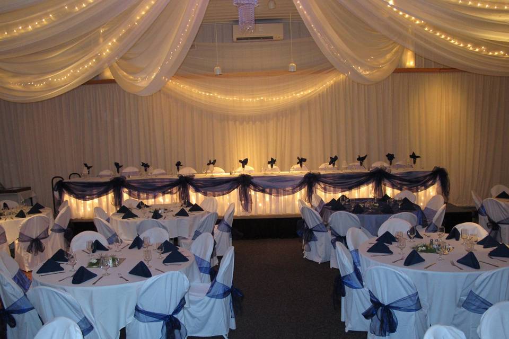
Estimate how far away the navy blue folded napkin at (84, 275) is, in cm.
359.2
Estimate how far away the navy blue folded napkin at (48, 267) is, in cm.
383.6
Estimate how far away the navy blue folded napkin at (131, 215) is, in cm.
612.1
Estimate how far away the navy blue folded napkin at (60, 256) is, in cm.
412.9
